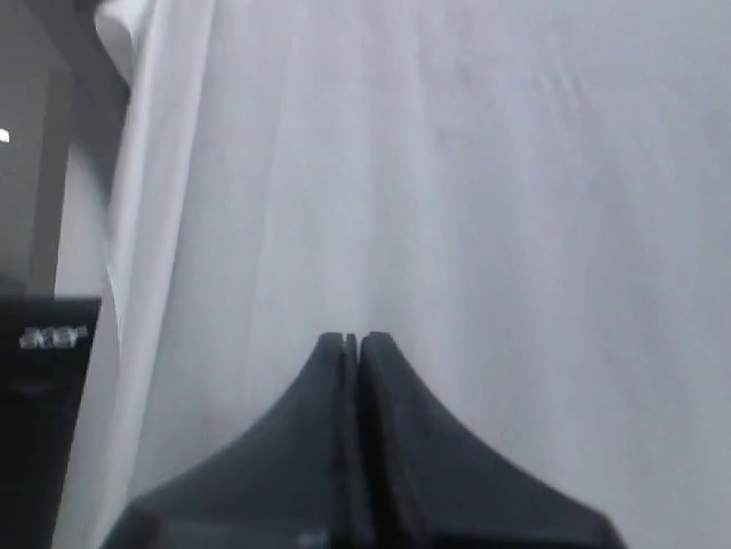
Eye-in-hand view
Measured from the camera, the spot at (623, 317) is 71.0 cm away.
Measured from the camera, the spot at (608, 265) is 71.8 cm away.
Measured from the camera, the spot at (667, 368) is 70.6 cm away.
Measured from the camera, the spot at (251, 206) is 67.2 cm away.
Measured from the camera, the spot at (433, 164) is 71.5 cm away.
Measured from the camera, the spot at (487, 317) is 69.7 cm away.
